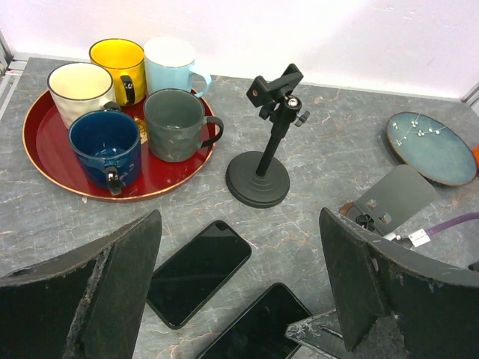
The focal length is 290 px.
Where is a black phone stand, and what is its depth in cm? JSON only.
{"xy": [257, 177], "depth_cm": 49.0}
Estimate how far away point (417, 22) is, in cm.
65.3
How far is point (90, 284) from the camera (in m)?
0.080
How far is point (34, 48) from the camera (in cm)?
58.8
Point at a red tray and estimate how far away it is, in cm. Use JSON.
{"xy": [50, 153], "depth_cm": 45.1}
